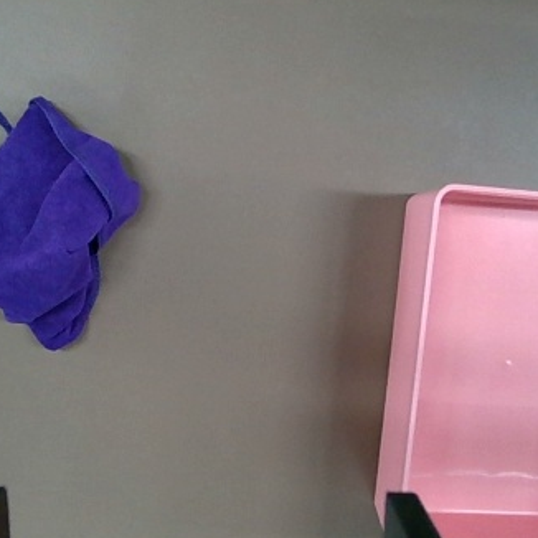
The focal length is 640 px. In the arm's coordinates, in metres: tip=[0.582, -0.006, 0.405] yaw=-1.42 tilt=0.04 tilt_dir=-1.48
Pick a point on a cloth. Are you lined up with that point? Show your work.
Cloth: pixel (30, 223)
Spot straight below the gripper: (209, 285)
Offset right in the picture ≈ -0.146 m
Offset up in the picture ≈ 0.060 m
Picture right, in the arm's axes = (cos(yaw), sin(yaw)) = (cos(-1.42), sin(-1.42)) = (0.150, -0.989)
Picture up, in the arm's axes = (-sin(yaw), cos(yaw)) = (0.989, 0.150)
Move = offset right * picture right + offset up * picture up = -0.146 * (0.150, -0.989) + 0.060 * (0.989, 0.150) = (0.037, 0.153) m
Goal = tip + move = (0.582, -0.006) + (0.037, 0.153) = (0.619, 0.147) m
Distance to move = sqrt(0.037^2 + 0.153^2) = 0.157 m
Lined up (within 0.02 m)? 0.157 >= 0.02, so no
